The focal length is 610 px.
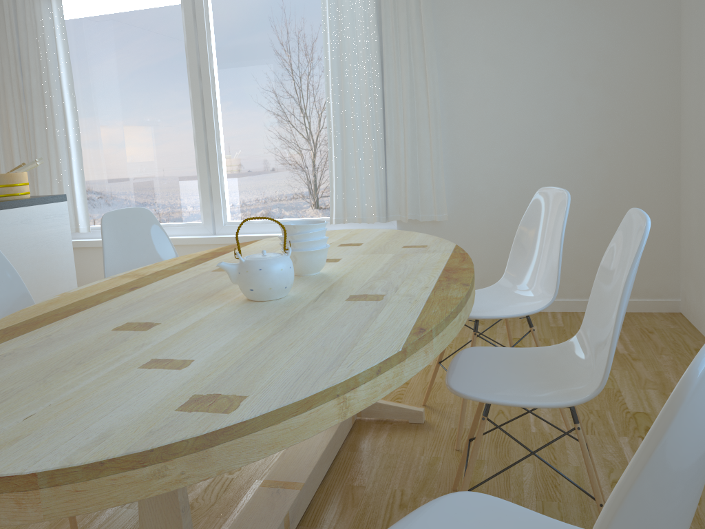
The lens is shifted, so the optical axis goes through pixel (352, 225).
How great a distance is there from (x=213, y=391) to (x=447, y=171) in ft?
10.2

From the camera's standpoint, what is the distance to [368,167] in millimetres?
3911

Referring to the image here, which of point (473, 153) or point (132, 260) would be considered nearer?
point (132, 260)

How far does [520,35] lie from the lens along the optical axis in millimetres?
3688

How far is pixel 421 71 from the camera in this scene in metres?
3.80

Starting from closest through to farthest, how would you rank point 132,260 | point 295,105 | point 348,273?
point 348,273
point 132,260
point 295,105

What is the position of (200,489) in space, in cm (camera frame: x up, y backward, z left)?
(-88, -204, 51)

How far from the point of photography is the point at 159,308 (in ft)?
5.04

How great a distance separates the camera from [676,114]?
11.6ft

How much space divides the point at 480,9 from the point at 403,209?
51.6 inches

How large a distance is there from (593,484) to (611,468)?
619 mm

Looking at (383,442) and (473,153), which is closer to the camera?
(383,442)

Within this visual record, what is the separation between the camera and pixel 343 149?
400cm

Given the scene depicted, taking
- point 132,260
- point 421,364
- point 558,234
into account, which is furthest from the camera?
point 132,260

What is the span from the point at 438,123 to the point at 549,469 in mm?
2309

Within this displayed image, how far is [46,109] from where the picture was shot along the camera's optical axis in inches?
176

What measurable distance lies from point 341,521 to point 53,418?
3.83 feet

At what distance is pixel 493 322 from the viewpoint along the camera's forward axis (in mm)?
3718

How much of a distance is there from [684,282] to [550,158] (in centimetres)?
106

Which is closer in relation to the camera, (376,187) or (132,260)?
(132,260)

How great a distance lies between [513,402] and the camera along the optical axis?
145 cm

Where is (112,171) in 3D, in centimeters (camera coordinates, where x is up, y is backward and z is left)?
(42, -462, 182)

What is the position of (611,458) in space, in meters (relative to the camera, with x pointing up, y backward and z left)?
(-0.79, -2.07, -0.88)
